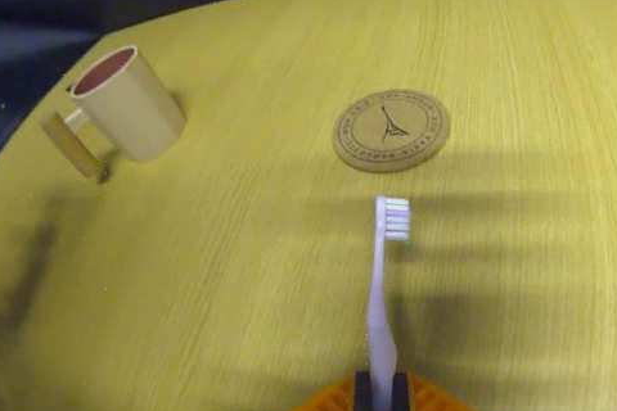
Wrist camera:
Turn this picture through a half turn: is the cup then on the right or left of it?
Right.

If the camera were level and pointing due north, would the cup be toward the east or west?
West.

